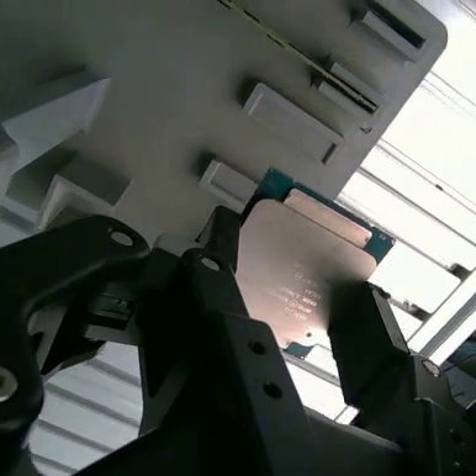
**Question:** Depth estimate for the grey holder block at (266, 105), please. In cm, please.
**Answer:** 25.5 cm

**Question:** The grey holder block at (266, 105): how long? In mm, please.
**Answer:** 54 mm

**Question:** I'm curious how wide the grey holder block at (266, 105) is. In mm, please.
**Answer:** 17 mm

